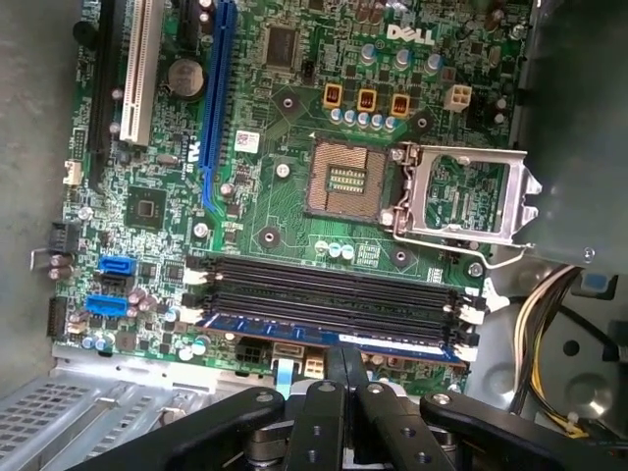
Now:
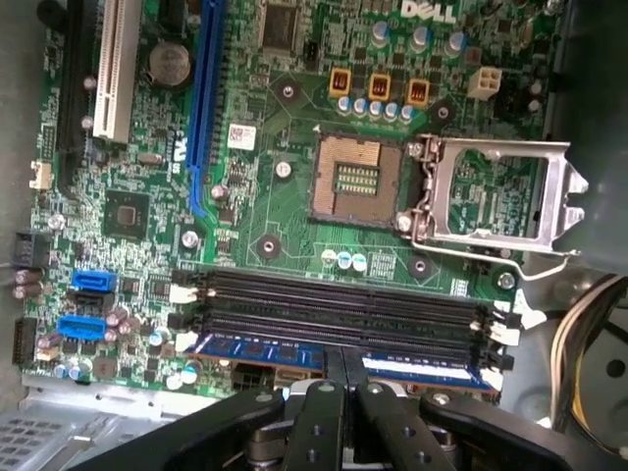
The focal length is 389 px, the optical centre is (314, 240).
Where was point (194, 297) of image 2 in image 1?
[205, 280]
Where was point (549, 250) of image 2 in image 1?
[509, 243]
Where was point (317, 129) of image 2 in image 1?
[312, 135]
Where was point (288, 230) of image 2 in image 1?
[287, 223]
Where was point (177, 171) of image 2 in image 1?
[190, 170]
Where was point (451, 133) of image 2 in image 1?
[429, 141]
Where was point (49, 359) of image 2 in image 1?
[78, 332]
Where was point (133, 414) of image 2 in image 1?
[149, 383]
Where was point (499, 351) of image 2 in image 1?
[469, 331]
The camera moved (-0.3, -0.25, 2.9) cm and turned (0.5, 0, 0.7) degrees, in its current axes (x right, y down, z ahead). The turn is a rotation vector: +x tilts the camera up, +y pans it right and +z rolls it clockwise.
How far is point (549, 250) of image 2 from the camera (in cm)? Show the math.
Same point in image 1: (509, 243)
Lens distortion: small
With the camera's turn undone = (509, 243) rotated by (-0.5, 0, -0.7) degrees = (509, 244)
Parallax in x = 509 − 549 = -40 px
Pixels from centre = 509 − 314 = 195 px
Depth = (focal length × move right − pixels from centre × move ahead) ÷ parallax = (389 × (-0.3) − 195 × 2.9) ÷ (-40) = (-116.7 − 565.5) ÷ (-40) = -682.2 ÷ (-40) = 17.1 cm
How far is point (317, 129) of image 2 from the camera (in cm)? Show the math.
Same point in image 1: (312, 135)
Lens distortion: small
With the camera's turn undone = (312, 135) rotated by (-0.5, 0, -0.7) degrees = (311, 139)
Parallax in y = 139 − 129 = 10 px
Pixels from centre = 139 − 240 = -101 px
Depth = (focal length × move down − pixels from centre × move ahead) ÷ parallax = (389 × (-0.25) − (-101) × 2.9) ÷ 10 = (-97.25 − (-292.9)) ÷ 10 = 195.65 ÷ 10 = 19.6 cm
